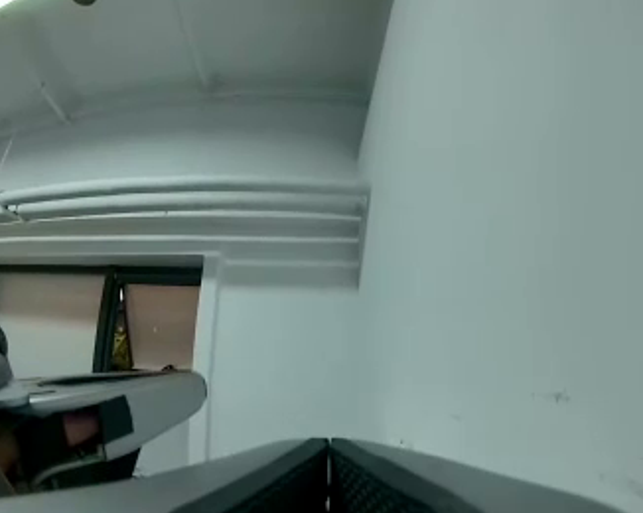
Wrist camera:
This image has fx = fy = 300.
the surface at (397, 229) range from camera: 1.0 m
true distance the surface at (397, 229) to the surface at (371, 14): 1.7 m
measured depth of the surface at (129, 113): 2.1 m
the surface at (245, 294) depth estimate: 1.7 m
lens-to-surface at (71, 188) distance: 1.3 m
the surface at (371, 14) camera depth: 1.7 m
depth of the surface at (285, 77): 2.2 m
